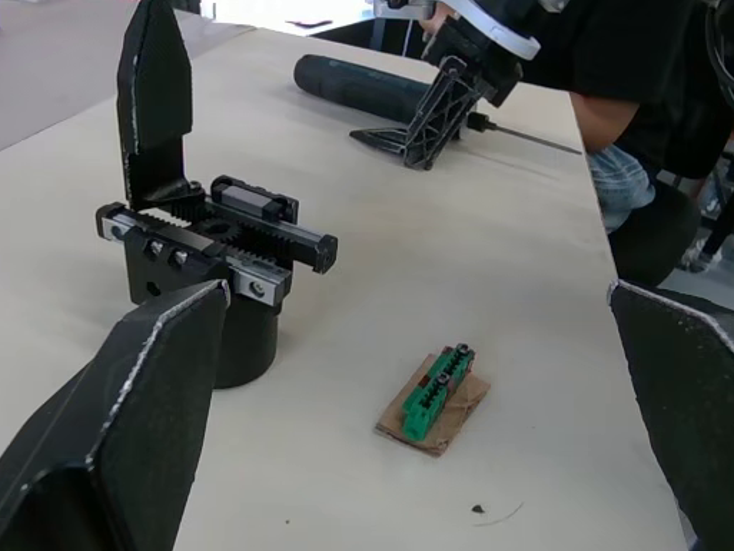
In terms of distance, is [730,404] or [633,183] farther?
[633,183]

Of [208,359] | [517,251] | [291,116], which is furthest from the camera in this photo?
[291,116]

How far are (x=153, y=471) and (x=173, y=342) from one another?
0.66 inches

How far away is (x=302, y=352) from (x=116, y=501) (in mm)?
185

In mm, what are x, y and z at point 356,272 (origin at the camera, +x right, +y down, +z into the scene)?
(-5, -2, 298)

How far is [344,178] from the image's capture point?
0.386 meters

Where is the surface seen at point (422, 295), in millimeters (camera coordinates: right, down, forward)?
(29, 10, 289)

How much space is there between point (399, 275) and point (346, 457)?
11.8 centimetres

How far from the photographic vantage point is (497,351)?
0.856ft

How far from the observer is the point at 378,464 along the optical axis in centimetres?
20.5

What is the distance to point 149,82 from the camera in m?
0.182

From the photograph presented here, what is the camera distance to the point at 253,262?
0.643 feet

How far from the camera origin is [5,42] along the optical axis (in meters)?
0.523

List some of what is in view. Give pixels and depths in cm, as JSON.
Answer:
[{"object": "long black cylindrical electric screwdriver", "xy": [361, 86], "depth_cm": 47.9}]

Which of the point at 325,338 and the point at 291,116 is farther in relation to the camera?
the point at 291,116

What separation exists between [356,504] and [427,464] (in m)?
0.031

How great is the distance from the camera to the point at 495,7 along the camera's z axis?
368 mm

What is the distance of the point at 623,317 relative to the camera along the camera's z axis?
99 millimetres
